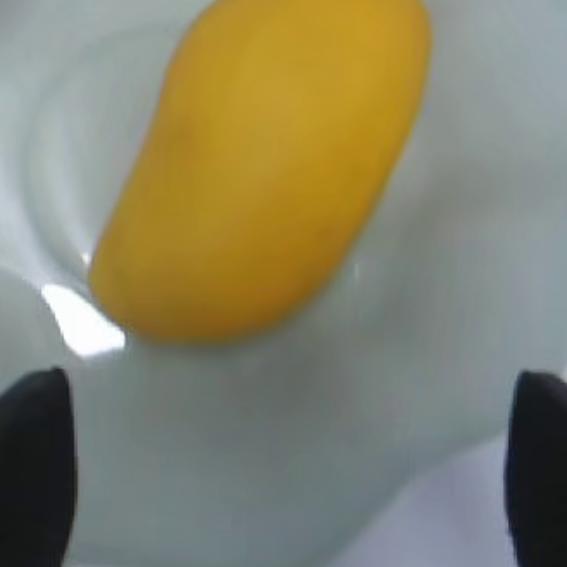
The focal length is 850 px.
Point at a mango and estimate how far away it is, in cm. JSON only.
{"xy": [292, 93], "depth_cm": 19.5}
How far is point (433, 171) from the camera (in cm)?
23.7
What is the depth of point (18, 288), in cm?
23.0
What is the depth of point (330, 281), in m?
0.232
